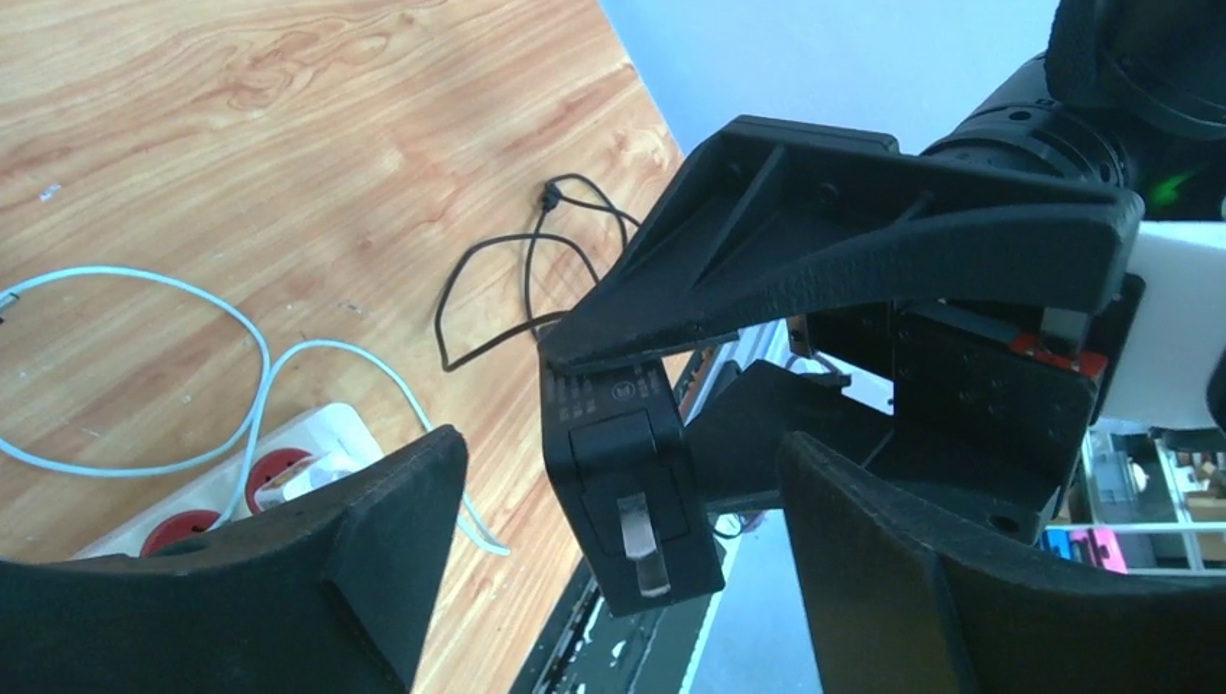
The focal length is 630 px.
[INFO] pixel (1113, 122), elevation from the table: 34.9 centimeters
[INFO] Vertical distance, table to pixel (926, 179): 31.3 centimeters
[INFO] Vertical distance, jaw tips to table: 24.1 centimeters
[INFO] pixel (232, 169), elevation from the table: 0.0 centimeters
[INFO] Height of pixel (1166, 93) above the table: 35.9 centimeters
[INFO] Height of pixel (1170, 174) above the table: 35.9 centimeters
